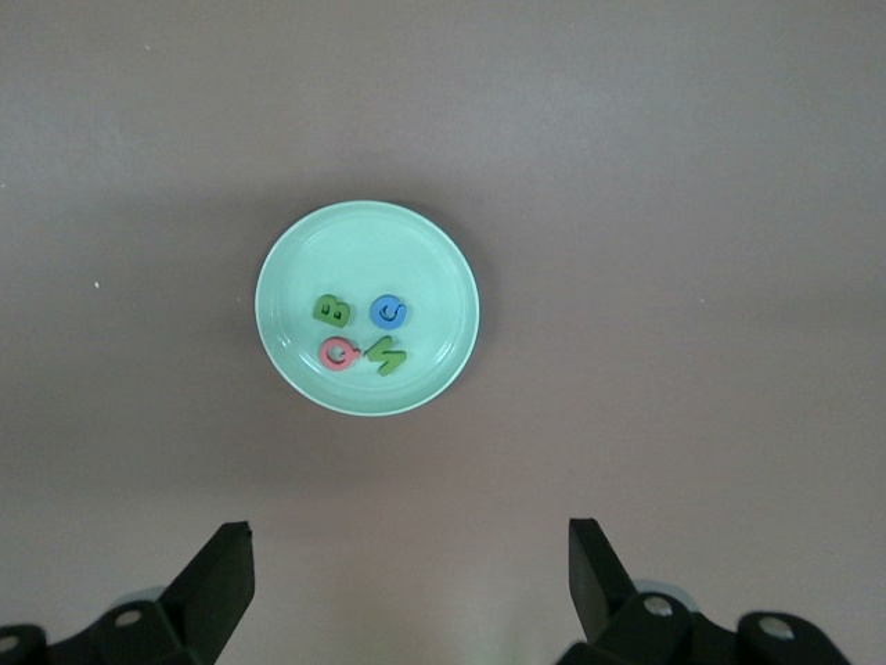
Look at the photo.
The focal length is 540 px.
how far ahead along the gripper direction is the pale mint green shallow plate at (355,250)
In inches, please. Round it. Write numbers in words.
Thirteen inches
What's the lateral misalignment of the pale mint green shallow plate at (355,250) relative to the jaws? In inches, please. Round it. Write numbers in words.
Left: three inches
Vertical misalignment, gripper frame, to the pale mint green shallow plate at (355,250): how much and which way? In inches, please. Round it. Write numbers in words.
Up: four inches
